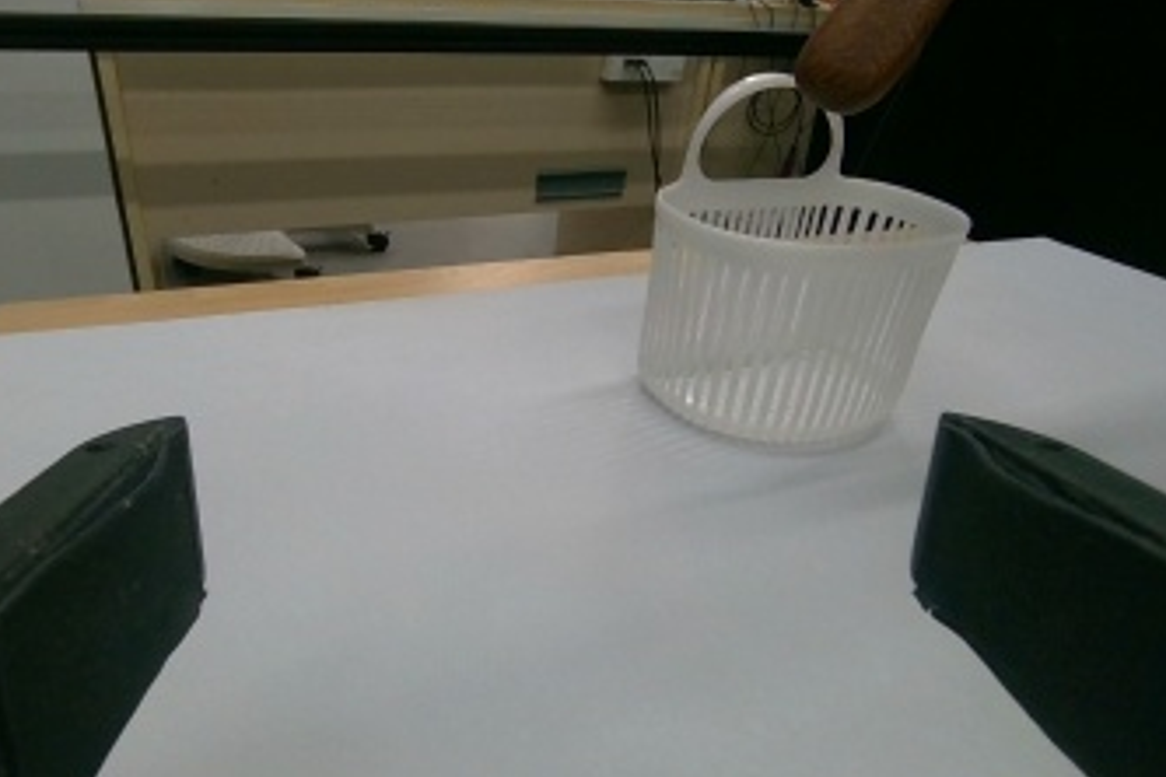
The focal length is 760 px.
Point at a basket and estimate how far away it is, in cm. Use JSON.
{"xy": [800, 260], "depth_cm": 28.6}
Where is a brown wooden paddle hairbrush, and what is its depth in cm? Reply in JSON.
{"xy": [863, 50], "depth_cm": 23.4}
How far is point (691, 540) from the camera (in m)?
0.28
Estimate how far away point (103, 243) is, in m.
1.31
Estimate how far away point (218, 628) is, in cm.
23.1
